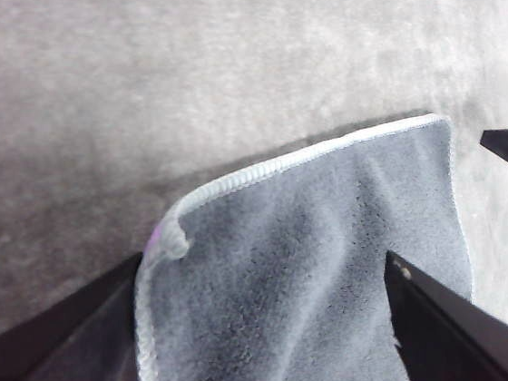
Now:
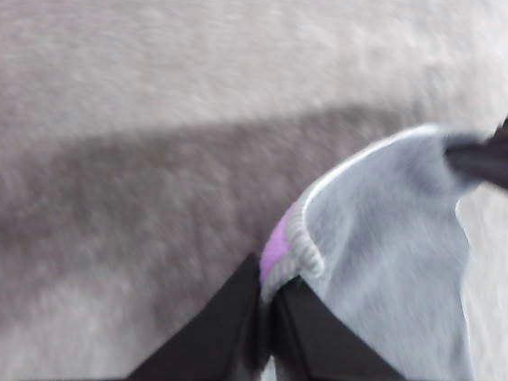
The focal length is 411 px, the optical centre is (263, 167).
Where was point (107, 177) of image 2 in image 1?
[84, 204]
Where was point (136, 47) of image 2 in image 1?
[120, 48]
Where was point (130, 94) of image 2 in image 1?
[112, 105]
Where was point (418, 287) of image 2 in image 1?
hidden
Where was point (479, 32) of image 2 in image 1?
[487, 36]
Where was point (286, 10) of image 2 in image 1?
[291, 8]
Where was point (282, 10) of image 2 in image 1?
[287, 8]
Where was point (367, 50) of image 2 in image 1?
[377, 54]
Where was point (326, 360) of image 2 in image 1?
on the gripper
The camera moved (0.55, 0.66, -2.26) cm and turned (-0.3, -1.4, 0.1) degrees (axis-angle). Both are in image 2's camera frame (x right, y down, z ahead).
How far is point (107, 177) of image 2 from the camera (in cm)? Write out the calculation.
In image 1: (84, 204)
Lens distortion: small
Without the rotation = (84, 204) rotated by (0.3, 1.4, -0.1) degrees = (96, 202)
Shift in y = 202 − 177 = 25 px
Pixels from centre = 202 − 167 = 35 px
Depth = (focal length × move down − pixels from centre × move ahead) ÷ shift = (411 × 0.66 − 35 × (-2.26)) ÷ 25 = (271.26 − (-79.1)) ÷ 25 = 350.36 ÷ 25 = 14.0 cm
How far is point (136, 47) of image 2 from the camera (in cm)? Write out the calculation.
In image 1: (120, 48)
Lens distortion: small
Without the rotation = (120, 48) rotated by (0.3, 1.4, -0.1) degrees = (131, 47)
Shift in x = 131 − 136 = -5 px, too small to triangulate
Depth by eye ≈ 15.0 cm
